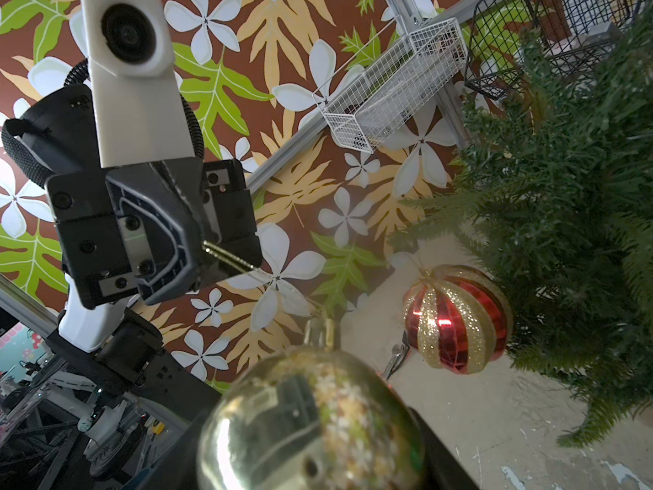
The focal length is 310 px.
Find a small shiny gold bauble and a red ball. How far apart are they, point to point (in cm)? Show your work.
Small shiny gold bauble: pixel (313, 446), depth ≈ 6.1 cm
Red ball: pixel (456, 305), depth ≈ 20.5 cm
Offset across the image ≈ 9.9 cm
Depth offset = 20.5 − 6.1 = 14.4 cm
Total distance = √(offset across the image² + depth offset²) = √(9.9² + 14.4²) = 17.5 cm
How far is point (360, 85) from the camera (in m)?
0.709
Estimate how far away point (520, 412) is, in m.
0.421
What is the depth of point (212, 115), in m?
0.665
